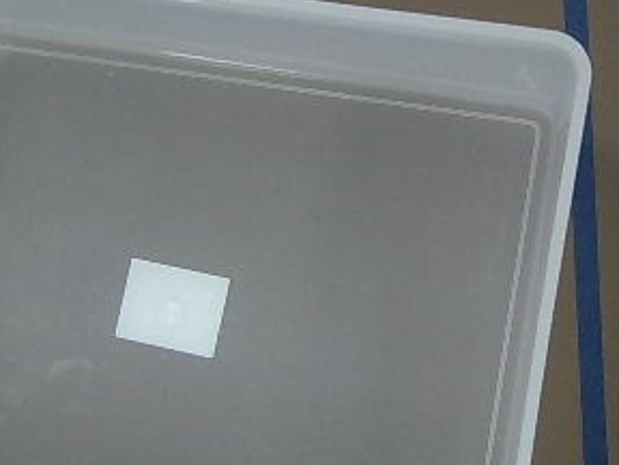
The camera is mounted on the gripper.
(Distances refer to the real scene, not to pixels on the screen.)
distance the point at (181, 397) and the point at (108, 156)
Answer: about 111 mm
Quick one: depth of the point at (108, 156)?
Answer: about 460 mm
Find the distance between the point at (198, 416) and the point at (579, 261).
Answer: about 177 mm
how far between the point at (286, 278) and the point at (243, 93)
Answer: about 84 mm
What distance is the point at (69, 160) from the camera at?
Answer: about 465 mm
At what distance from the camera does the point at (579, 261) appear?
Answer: about 409 mm
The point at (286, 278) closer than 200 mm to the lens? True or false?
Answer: false
